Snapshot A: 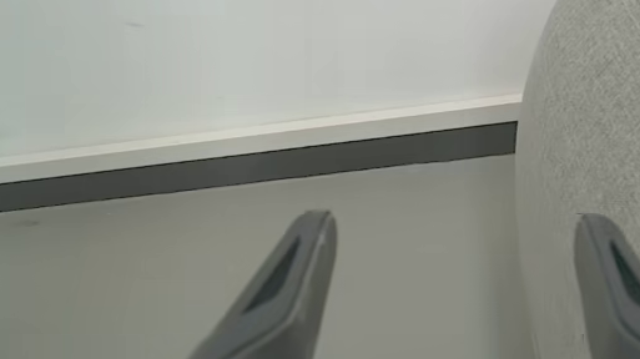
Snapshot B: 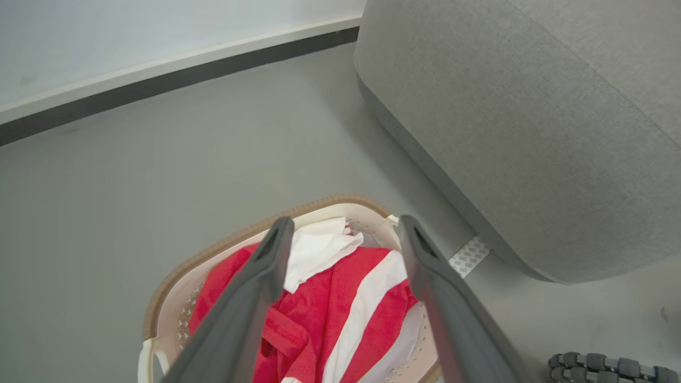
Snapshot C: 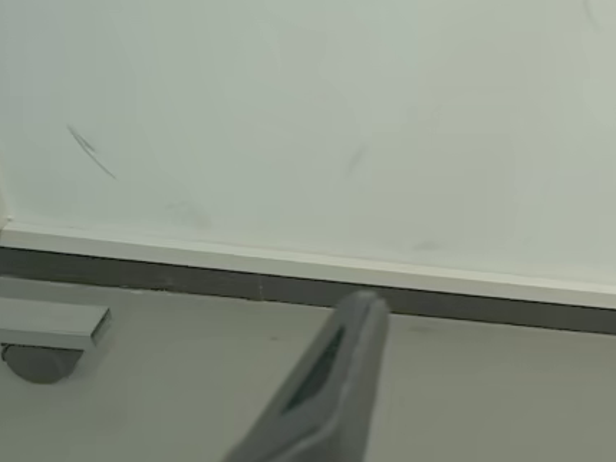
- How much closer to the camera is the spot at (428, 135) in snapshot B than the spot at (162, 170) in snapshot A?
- 27.1 centimeters
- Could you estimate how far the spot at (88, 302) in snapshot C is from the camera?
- roughly 87.1 centimeters
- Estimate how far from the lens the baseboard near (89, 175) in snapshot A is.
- roughly 72.3 centimeters
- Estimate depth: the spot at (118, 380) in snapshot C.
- roughly 77.7 centimeters
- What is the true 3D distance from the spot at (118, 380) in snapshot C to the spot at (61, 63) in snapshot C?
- roughly 31.4 centimeters
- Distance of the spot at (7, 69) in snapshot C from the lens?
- roughly 77.2 centimeters
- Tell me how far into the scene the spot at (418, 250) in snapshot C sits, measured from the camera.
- roughly 78.0 centimeters
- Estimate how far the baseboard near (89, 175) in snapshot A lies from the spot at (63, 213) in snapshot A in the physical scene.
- roughly 4.8 centimeters
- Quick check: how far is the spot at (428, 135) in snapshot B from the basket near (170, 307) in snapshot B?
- roughly 42.9 centimeters
